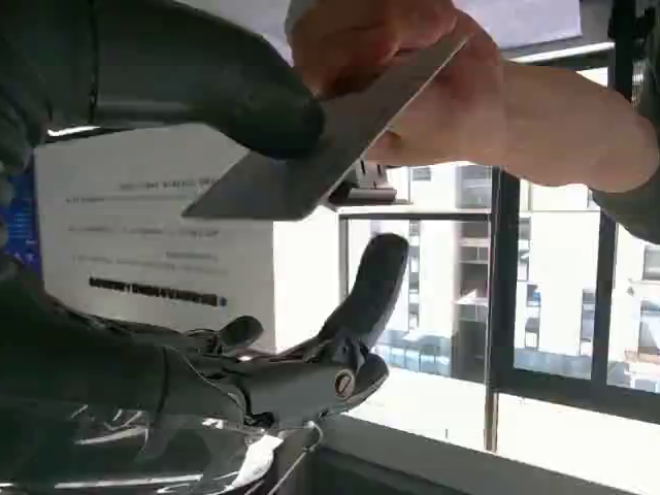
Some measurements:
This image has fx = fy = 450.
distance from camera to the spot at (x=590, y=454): 3.09 m
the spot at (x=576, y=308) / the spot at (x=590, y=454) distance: 1.00 m
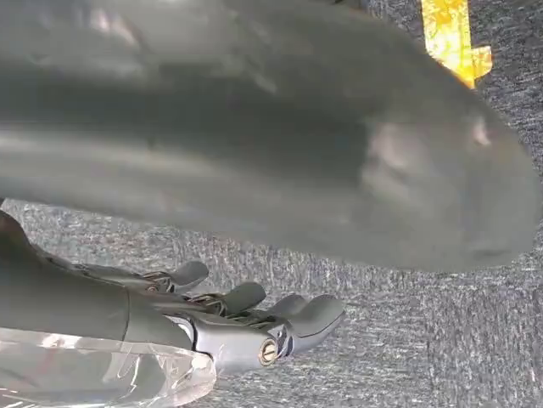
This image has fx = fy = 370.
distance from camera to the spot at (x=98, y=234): 0.83 m
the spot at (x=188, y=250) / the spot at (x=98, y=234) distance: 0.24 m
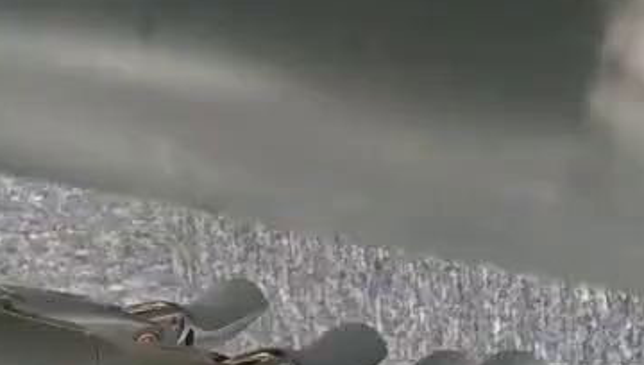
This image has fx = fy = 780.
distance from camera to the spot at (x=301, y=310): 0.73 m
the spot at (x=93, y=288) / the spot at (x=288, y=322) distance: 0.23 m
